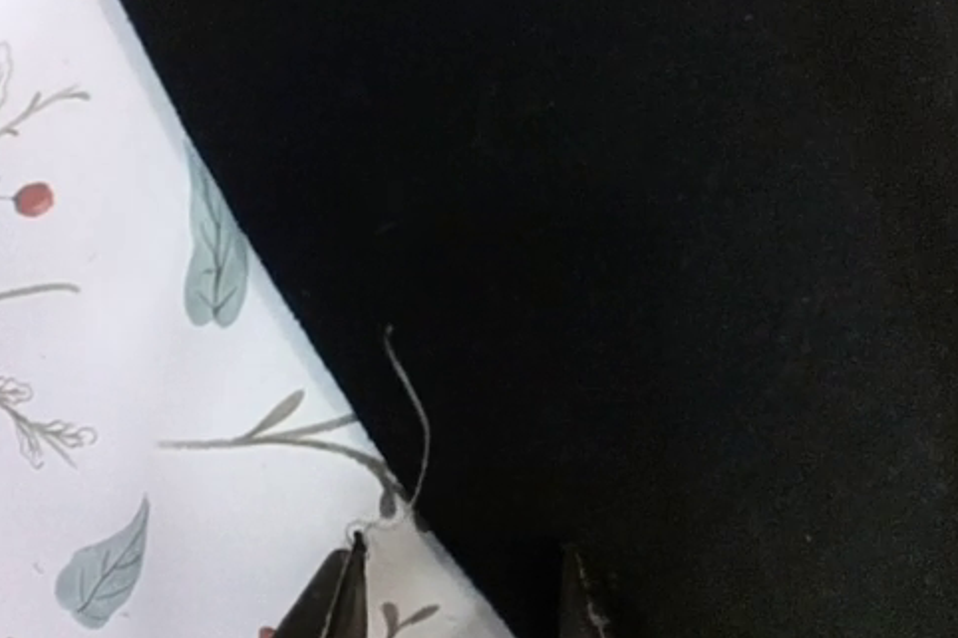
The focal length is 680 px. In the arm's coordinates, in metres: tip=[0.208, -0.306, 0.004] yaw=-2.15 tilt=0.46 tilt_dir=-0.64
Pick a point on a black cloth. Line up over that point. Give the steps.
Black cloth: pixel (658, 90)
Spot straight below the gripper: (463, 575)
Offset right in the picture ≈ 0.028 m
Offset up in the picture ≈ 0.073 m
Picture right, in the arm's axes = (cos(yaw), sin(yaw)) = (cos(-2.15), sin(-2.15)) = (-0.547, -0.837)
Picture up, in the arm's axes = (-sin(yaw), cos(yaw)) = (0.837, -0.547)
Move = offset right × picture right + offset up × picture up = 0.028 × (-0.547, -0.837) + 0.073 × (0.837, -0.547) = (0.046, -0.063) m
New position = tip + move = (0.208, -0.306) + (0.046, -0.063) = (0.254, -0.369) m
Length of the move = √(0.046² + (-0.063)²) = 0.078 m
Already lined up (within 0.02 m)? 0.078 ≥ 0.02, so no
